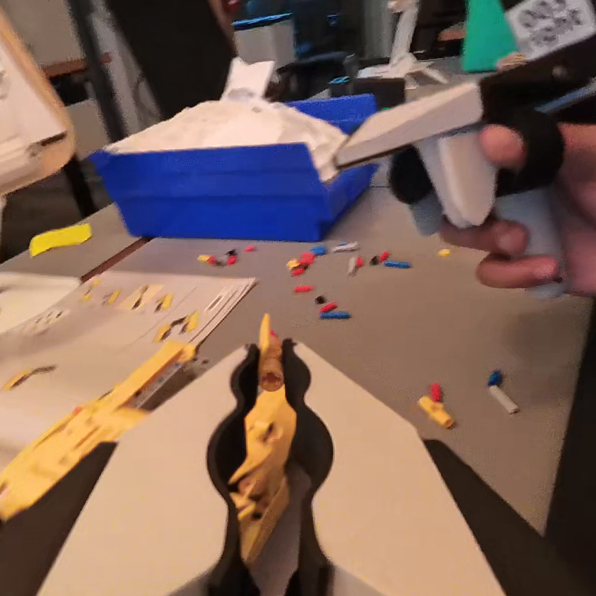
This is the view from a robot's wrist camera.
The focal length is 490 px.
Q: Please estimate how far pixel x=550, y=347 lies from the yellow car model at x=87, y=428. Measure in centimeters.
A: 29.2
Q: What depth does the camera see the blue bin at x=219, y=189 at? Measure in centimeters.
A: 55.3
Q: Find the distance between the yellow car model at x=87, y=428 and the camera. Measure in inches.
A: 8.4
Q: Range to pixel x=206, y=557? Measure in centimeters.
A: 6.5
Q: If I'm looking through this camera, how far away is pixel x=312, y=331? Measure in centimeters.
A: 38.9
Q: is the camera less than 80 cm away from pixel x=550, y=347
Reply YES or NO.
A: YES
